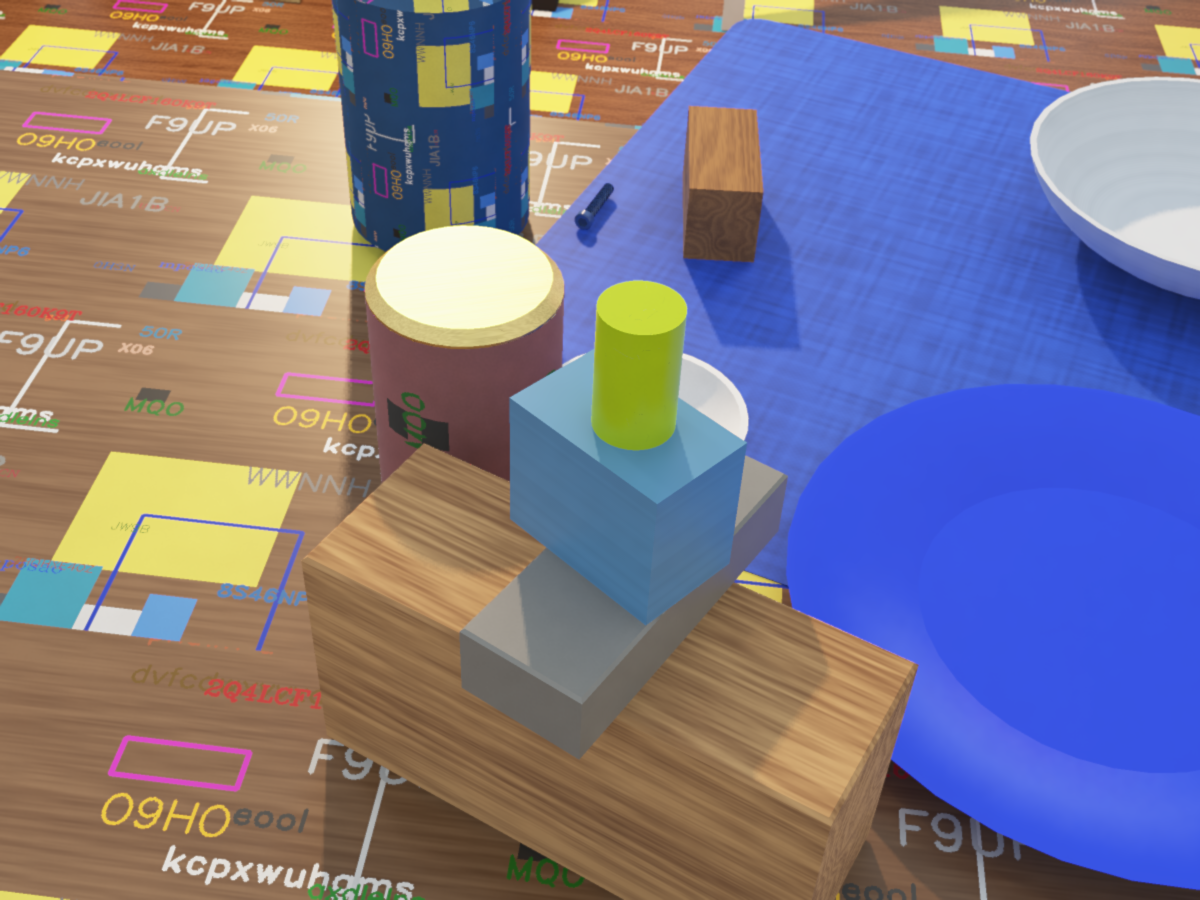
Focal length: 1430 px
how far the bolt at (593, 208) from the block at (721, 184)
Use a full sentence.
The bolt at (593, 208) and the block at (721, 184) sit about 0.073 m from each other.
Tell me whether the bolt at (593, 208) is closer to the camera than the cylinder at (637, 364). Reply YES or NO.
NO
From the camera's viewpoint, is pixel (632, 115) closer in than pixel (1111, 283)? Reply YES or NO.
NO
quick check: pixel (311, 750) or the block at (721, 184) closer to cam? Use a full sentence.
Comparing pixel (311, 750) with the block at (721, 184), the nearer to the camera is pixel (311, 750).
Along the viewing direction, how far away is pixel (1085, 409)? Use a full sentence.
From the viewpoint of this photo, pixel (1085, 409) is 0.601 m away.
